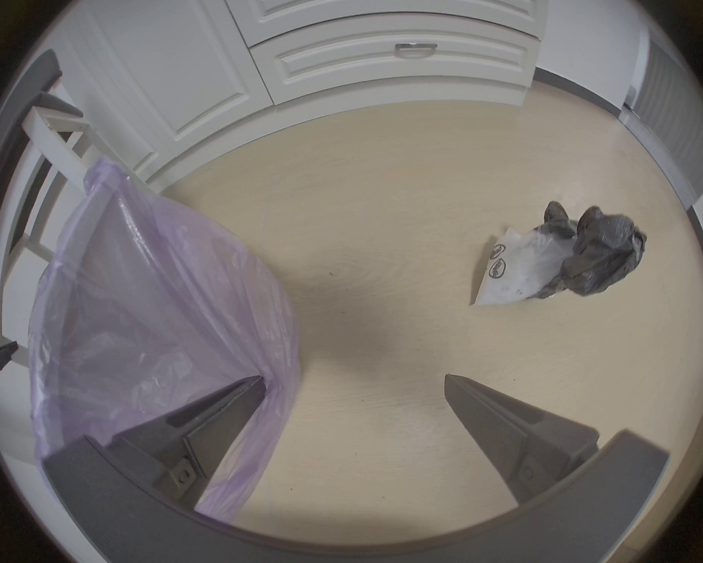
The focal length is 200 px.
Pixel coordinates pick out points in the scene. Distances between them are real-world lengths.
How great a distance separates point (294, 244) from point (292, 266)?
40 mm

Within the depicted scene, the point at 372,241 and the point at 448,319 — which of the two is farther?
the point at 372,241

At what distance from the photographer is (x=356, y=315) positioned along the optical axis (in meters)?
0.246

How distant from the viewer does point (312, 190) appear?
0.347m

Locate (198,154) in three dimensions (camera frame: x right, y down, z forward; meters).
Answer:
(-0.527, -0.438, 0.496)

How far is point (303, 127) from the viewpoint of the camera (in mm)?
473

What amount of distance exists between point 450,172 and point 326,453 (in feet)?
1.539

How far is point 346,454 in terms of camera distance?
0.598 feet

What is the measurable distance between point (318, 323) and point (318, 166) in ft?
1.055

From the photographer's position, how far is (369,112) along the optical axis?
0.442 metres

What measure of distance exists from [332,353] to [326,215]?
0.704 ft

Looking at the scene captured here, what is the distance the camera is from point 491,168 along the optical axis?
0.295 metres

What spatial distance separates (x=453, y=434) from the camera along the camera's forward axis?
0.169 meters

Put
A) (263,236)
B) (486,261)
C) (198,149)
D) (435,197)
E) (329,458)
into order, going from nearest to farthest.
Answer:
1. (329,458)
2. (486,261)
3. (435,197)
4. (263,236)
5. (198,149)

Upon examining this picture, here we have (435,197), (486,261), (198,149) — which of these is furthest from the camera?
(198,149)

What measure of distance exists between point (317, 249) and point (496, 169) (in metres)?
0.370

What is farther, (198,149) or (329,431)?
(198,149)

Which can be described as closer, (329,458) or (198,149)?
(329,458)

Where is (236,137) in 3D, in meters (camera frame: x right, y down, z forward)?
(-0.369, -0.460, 0.485)

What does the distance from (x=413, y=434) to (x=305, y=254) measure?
278mm

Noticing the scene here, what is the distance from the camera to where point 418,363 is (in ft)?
0.691

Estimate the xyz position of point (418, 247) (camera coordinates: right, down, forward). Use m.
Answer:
(0.092, -0.047, 0.263)

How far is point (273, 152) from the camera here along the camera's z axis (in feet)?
1.460
